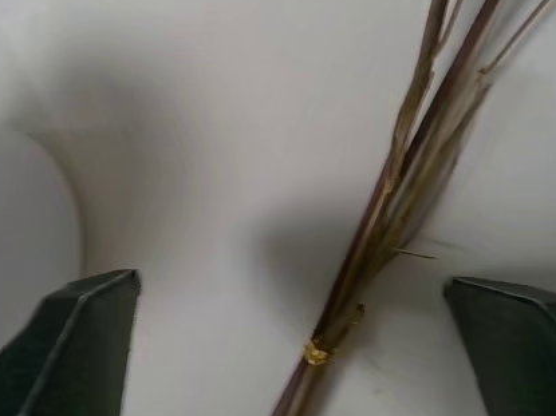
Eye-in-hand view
| the surface at column 507, row 229 distance from lens (centimeters) | 10.1 |
| the surface at column 68, row 74 camera distance (centimeters) | 14.7 |
| direct distance the surface at column 312, row 413–the surface at column 306, row 67 (centimeters) | 7.6 |
| more distant: the surface at column 59, row 209 or the surface at column 480, row 324 | surface at column 59, row 209 |
| estimated depth of the surface at column 306, row 67 (centimeters) | 11.6 |
| the surface at column 312, row 413 camera distance (centimeters) | 11.6 |
| measured depth of the surface at column 401, row 75 (centimeters) | 10.7 |
